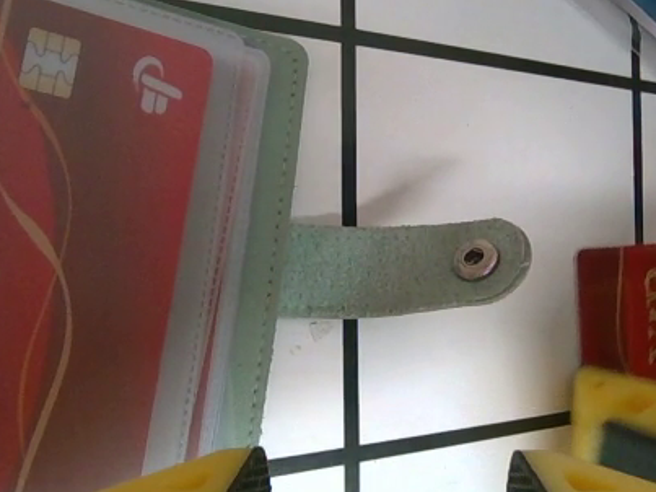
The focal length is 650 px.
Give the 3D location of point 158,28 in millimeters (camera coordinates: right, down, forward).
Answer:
(-32, -41, 124)

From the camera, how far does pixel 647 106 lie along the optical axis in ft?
0.642

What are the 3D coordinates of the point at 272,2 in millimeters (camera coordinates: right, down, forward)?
(-12, -55, 147)

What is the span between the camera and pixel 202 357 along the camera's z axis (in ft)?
0.427

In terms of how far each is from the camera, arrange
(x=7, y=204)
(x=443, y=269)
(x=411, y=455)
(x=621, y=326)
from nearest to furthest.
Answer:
(x=7, y=204) → (x=443, y=269) → (x=411, y=455) → (x=621, y=326)

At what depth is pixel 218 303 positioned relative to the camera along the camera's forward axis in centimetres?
13.3

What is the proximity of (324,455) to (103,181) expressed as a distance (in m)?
0.078

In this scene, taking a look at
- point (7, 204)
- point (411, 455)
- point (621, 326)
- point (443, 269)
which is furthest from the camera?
point (621, 326)

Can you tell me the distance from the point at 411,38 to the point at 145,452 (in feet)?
0.371

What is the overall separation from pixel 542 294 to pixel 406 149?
0.190 ft

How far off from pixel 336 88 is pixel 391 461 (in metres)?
0.091

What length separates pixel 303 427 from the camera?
0.486 feet

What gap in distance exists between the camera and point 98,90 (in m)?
0.120

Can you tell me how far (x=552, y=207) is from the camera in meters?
0.179

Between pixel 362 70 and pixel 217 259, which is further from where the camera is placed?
pixel 362 70

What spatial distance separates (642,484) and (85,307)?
0.308 ft

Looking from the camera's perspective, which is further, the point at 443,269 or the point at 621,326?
the point at 621,326

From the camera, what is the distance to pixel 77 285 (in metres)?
0.118

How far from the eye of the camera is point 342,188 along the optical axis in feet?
0.504

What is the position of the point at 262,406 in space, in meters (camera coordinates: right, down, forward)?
(-0.014, 0.035, 0.142)

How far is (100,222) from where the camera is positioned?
119mm

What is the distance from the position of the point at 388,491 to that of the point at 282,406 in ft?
0.117

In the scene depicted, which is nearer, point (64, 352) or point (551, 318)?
point (64, 352)
